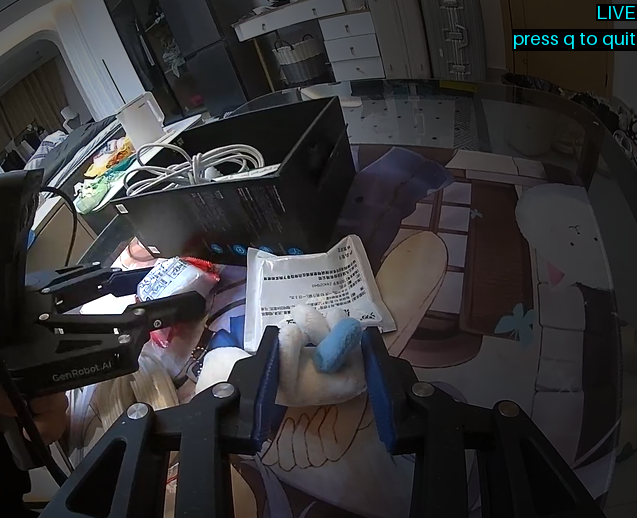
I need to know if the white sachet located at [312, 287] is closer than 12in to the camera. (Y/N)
Y
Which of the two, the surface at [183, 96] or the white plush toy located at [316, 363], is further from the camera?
My answer is the surface at [183, 96].
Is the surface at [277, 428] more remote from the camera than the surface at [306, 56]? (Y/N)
N
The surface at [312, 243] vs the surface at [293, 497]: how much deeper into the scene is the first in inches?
By about 2.9in.
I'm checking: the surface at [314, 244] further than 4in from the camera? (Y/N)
Y
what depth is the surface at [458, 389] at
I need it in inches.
The depth is 4.6in.
